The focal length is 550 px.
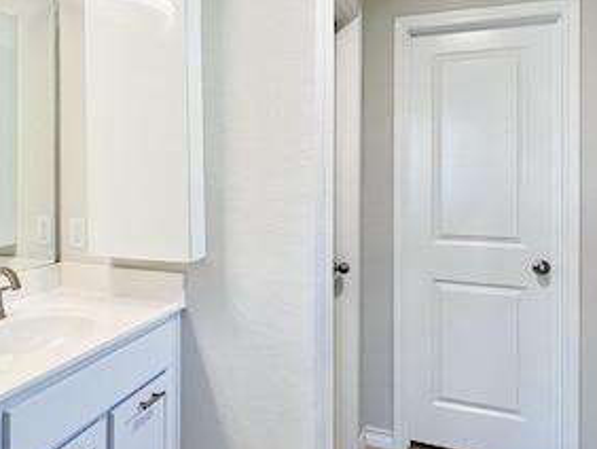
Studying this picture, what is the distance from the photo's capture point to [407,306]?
9.40 ft

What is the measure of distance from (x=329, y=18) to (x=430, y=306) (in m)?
1.57

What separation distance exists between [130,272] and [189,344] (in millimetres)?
317

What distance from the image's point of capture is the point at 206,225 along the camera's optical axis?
1.81m

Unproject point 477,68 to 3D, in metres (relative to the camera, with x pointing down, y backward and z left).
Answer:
(-0.71, -2.70, -0.75)

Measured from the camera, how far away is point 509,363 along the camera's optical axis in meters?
2.82

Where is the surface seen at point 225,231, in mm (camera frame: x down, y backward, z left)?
(22, -1806, 251)

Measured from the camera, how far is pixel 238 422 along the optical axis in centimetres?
187

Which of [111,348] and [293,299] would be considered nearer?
[111,348]

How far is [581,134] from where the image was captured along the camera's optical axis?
2629mm

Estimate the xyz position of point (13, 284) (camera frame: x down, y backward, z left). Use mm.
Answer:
(199, -1600, 898)

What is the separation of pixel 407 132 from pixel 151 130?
4.67 ft

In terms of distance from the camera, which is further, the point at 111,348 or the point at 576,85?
the point at 576,85

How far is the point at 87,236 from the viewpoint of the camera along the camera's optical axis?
6.24ft

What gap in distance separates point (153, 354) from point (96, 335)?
0.26m

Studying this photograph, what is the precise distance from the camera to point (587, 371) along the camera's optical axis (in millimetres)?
2712

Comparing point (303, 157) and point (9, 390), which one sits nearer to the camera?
point (9, 390)

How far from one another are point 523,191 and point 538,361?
72 cm

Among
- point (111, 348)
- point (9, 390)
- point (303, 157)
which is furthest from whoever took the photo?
point (303, 157)

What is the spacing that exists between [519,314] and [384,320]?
0.55 meters

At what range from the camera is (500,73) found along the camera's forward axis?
2687mm

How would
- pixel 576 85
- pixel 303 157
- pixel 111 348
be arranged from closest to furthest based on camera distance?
1. pixel 111 348
2. pixel 303 157
3. pixel 576 85

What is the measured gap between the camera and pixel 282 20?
170 centimetres
